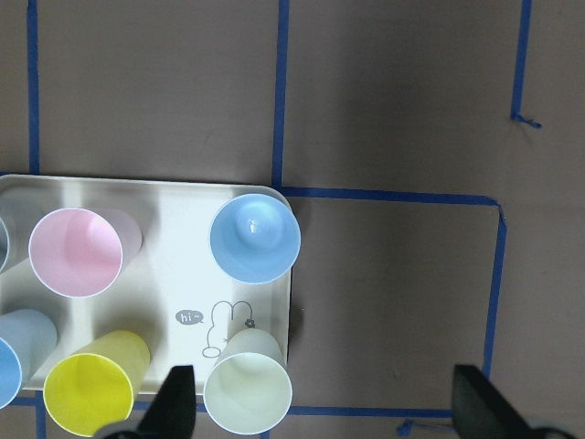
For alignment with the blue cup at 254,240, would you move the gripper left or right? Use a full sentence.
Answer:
The side of the gripper that the blue cup at 254,240 is on is the left.
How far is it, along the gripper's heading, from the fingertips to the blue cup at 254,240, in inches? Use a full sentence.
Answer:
The remaining forward travel before the fingers are even with the blue cup at 254,240 is 11.0in.
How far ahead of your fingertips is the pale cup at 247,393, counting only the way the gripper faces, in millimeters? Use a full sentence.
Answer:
The along-axis distance from the fingertips to the pale cup at 247,393 works out to 254mm.
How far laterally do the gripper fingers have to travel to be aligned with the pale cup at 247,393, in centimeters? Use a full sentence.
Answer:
With respect to the gripper tips, the lateral displacement of the pale cup at 247,393 is 6.3cm to the left.
